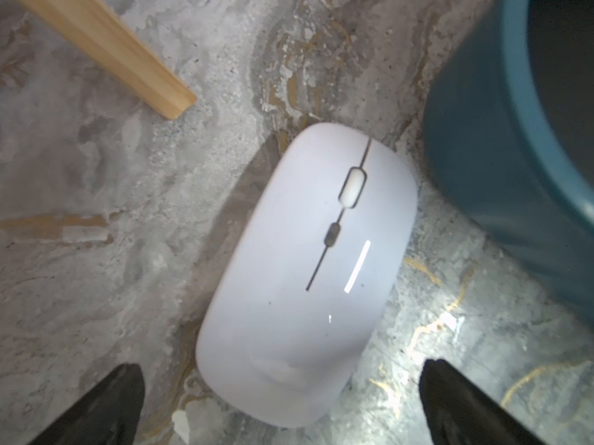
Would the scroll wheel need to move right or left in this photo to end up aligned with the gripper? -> left
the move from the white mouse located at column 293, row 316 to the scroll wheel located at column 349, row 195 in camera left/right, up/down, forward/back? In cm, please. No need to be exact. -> right: 2 centimetres, then up: 4 centimetres, then forward: 0 centimetres
